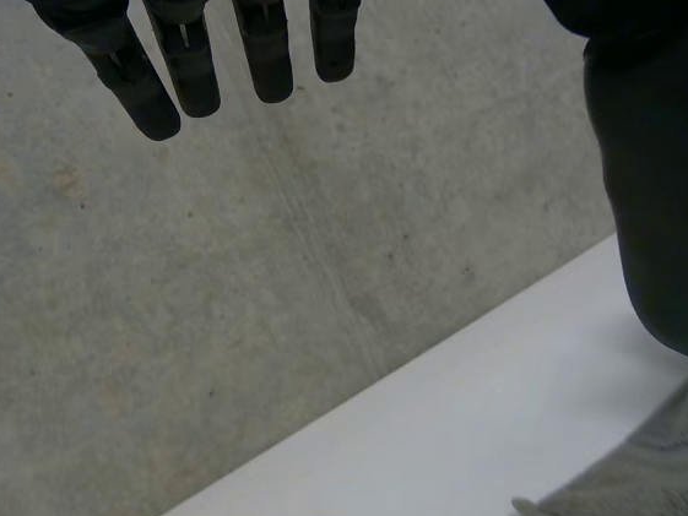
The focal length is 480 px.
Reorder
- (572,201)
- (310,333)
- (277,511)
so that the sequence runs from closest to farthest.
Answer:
(277,511) → (310,333) → (572,201)

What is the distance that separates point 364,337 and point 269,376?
0.478 feet

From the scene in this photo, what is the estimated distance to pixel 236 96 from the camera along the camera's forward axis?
649 millimetres

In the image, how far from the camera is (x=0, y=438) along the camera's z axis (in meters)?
0.53

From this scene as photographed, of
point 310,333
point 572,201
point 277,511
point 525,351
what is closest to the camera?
point 277,511

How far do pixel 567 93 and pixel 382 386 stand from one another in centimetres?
62.9

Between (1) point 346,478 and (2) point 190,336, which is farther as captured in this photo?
(2) point 190,336

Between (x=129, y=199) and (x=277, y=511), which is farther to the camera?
(x=129, y=199)

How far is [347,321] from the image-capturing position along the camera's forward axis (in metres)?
0.68

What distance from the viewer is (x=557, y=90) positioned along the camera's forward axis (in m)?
0.86

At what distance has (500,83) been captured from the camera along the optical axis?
2.676 feet

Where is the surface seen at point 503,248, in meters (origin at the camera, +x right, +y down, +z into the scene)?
(0.262, -0.016, 0.790)

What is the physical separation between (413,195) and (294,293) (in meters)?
0.24

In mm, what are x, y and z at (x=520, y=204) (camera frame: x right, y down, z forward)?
(298, -91, 810)

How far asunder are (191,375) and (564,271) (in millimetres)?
601

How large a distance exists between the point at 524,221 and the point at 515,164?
9.7 centimetres

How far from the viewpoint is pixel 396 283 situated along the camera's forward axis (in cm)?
71.5

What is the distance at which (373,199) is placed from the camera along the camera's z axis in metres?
0.71

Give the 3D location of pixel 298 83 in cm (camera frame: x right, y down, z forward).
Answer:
(-6.5, -24.8, 68.5)

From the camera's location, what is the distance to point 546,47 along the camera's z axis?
85.9 centimetres

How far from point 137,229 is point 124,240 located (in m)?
0.02

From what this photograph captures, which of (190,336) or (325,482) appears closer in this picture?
(325,482)

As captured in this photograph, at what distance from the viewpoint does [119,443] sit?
1.861 feet
